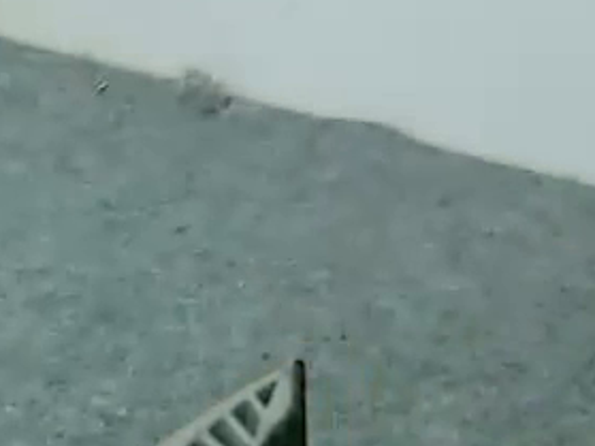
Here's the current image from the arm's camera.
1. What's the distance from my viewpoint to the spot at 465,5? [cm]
It's roughly 57.1 cm from the lens.
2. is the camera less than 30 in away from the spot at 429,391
Yes.
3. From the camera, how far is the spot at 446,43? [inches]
I'd say 23.2 in.
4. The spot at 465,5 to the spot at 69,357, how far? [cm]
Close to 30.6 cm.
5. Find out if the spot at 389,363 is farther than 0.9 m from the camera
No.
